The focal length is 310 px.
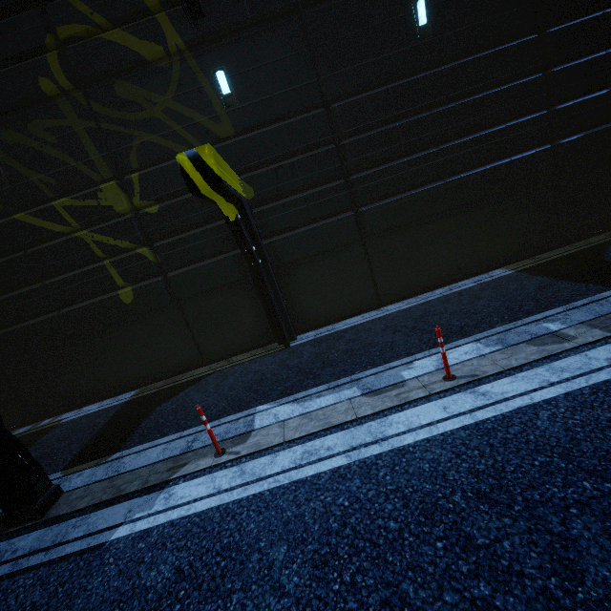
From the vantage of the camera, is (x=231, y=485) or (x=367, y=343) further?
(x=367, y=343)

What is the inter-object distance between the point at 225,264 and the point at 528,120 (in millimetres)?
9518

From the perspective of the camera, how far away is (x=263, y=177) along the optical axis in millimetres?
8531

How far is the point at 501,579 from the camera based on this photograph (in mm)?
2484

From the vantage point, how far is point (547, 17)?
8211 mm

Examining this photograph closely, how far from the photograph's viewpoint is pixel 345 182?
28.6 feet

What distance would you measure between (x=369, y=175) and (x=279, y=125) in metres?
2.82

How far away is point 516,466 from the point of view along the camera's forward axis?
3350mm

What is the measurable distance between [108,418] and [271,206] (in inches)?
290

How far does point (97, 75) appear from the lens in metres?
7.79

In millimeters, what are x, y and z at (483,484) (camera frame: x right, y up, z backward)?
(1909, -1919, -3275)

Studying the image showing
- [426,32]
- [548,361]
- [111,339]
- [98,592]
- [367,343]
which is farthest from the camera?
[111,339]

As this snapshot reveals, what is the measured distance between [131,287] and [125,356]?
91.3 inches

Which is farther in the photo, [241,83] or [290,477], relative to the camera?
[241,83]

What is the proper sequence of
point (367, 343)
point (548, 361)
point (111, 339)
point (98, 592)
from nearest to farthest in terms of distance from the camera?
point (98, 592) → point (548, 361) → point (367, 343) → point (111, 339)

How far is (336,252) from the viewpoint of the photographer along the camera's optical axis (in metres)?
9.35

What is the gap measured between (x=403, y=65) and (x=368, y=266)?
18.1 feet

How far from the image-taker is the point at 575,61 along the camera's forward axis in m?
8.35

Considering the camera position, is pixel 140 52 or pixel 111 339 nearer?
pixel 140 52

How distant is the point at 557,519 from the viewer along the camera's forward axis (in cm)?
275

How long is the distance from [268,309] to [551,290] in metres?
7.09

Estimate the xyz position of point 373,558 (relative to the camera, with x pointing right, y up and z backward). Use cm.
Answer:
(66, -243, -293)

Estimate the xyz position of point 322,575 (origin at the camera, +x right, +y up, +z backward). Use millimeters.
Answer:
(161, -2600, -2945)
